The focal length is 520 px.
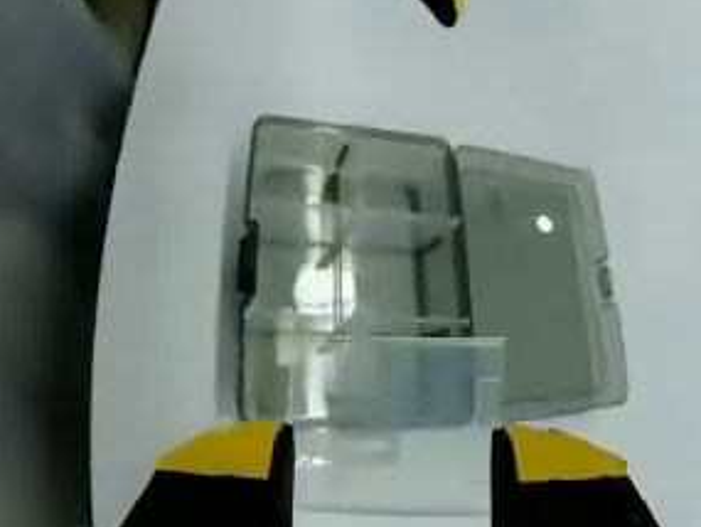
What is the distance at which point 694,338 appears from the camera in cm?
35.7

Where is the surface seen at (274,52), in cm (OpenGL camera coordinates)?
(-5.5, 14.4, -33.8)

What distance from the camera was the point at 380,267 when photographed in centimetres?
31.0

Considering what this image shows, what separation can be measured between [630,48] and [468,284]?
37.3 centimetres

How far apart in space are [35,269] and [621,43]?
546 millimetres

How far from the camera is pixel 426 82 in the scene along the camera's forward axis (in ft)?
1.192

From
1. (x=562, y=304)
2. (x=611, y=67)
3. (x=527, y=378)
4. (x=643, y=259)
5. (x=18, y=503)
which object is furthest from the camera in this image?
(x=611, y=67)

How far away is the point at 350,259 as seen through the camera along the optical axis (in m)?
0.306

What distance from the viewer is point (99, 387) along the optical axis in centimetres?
25.0

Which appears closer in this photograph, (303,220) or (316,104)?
(303,220)

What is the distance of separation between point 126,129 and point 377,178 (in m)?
0.162

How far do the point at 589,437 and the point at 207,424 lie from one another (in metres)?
0.239

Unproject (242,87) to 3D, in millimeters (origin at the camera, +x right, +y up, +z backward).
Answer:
(-73, 114, -324)

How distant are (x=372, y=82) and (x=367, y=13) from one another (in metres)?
0.069

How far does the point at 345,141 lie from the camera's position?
288 mm

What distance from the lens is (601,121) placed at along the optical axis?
402 millimetres

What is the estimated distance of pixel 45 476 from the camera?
0.223m

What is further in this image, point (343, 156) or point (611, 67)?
point (611, 67)

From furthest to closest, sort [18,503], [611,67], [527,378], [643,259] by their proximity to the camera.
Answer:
[611,67]
[643,259]
[527,378]
[18,503]

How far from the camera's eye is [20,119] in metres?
0.229

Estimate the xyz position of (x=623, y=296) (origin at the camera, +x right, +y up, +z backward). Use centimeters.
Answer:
(20.2, -3.0, -35.0)

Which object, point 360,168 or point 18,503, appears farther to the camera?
point 360,168

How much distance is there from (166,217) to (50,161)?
0.252 feet
